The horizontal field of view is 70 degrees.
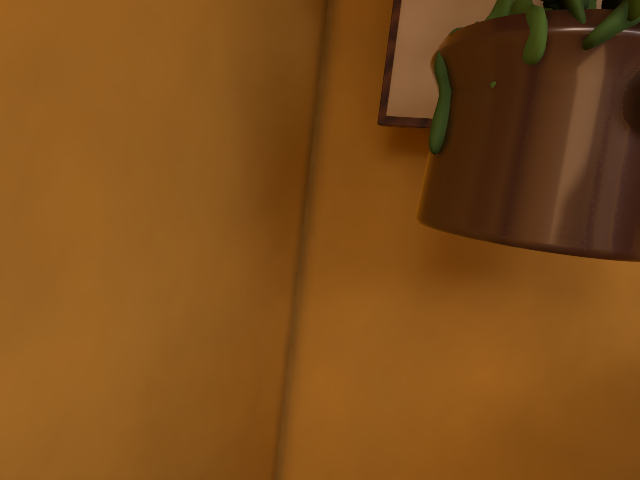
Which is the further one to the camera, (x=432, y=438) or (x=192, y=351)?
(x=432, y=438)

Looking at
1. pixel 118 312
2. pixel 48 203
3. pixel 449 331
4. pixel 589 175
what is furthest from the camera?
pixel 449 331

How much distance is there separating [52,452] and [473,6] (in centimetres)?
84.3

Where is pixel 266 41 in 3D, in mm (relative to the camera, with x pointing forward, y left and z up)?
(770, 91, 337)

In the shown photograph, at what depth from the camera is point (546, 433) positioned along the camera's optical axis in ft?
2.870

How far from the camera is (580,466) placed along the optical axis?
2.811ft

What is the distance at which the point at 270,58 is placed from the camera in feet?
2.592

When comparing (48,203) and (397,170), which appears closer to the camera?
(48,203)

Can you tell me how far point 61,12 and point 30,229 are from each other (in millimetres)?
211

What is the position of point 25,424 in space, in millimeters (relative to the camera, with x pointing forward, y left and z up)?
(471, 306, -192)

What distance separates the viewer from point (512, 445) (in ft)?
2.957

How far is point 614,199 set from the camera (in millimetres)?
421

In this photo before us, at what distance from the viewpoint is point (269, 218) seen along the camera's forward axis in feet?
2.892

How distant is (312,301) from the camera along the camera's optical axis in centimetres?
104.4

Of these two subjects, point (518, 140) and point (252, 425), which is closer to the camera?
point (518, 140)

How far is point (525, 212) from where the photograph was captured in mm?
437

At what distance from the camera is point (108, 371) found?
56.5 centimetres

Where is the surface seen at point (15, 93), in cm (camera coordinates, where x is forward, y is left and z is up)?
(40.8, 27.4, 13.2)

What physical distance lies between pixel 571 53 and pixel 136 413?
66.4 centimetres

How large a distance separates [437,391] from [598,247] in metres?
0.611

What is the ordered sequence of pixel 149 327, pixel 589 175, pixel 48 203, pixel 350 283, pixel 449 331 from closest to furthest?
1. pixel 589 175
2. pixel 48 203
3. pixel 149 327
4. pixel 449 331
5. pixel 350 283

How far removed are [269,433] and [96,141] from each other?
79.7 cm

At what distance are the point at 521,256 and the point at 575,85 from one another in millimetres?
500
